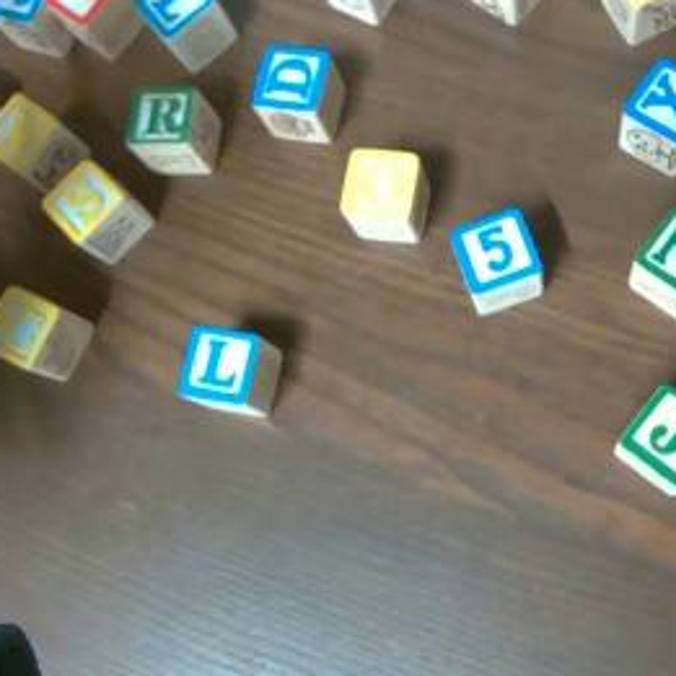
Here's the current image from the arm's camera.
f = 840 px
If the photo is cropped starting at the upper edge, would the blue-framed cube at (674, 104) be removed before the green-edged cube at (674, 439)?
yes

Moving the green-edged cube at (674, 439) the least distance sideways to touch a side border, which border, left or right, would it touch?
right

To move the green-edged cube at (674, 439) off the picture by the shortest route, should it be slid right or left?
right

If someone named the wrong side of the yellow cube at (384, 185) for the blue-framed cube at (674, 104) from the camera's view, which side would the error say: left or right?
left

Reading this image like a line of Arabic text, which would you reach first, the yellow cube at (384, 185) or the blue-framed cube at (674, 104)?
the blue-framed cube

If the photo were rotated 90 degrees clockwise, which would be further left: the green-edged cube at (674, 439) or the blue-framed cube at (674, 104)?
the green-edged cube

